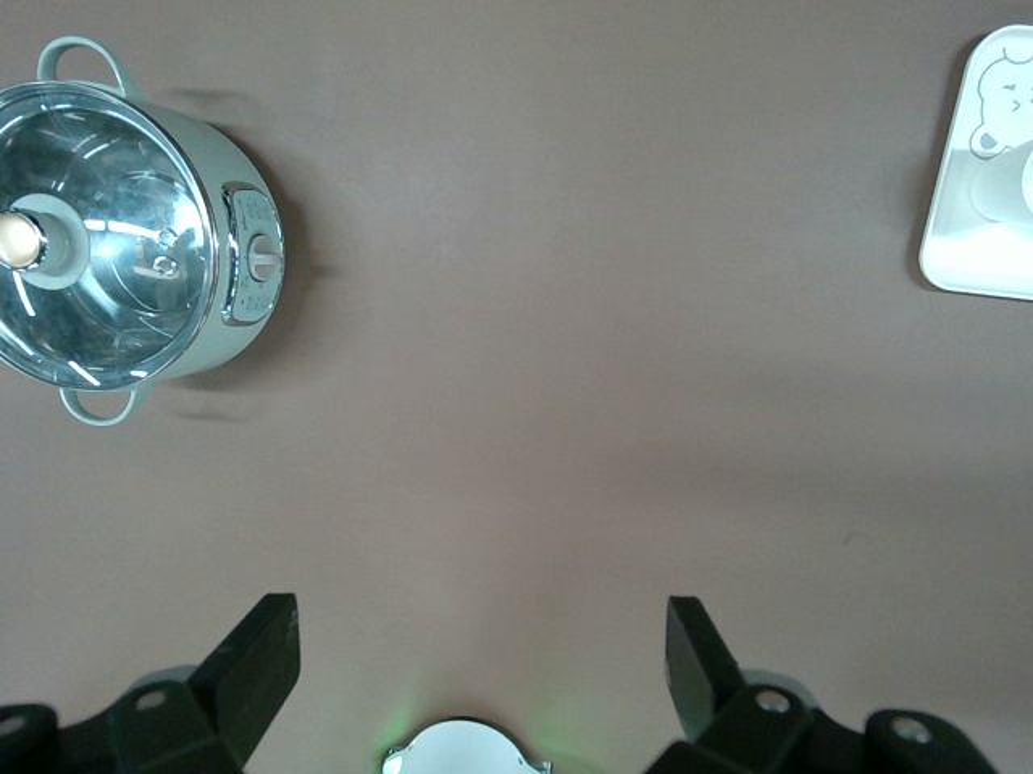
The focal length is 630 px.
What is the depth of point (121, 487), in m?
0.685
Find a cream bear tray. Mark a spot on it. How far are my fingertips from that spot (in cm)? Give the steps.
Where the fingertips would meet: pixel (482, 630), depth ≈ 16.4 cm
Cream bear tray: pixel (977, 245), depth ≈ 56.2 cm
Forward = object depth - fingertip depth = 56.2 - 16.4 = 39.8 cm
Right of the fingertips ≈ 42.3 cm
Down from the fingertips ≈ -19.7 cm
Total distance = √(forward² + right² + down²) = √(39.8² + 42.3² + (-19.7)²) = 61.3 cm
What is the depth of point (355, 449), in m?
0.655
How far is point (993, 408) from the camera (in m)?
0.594
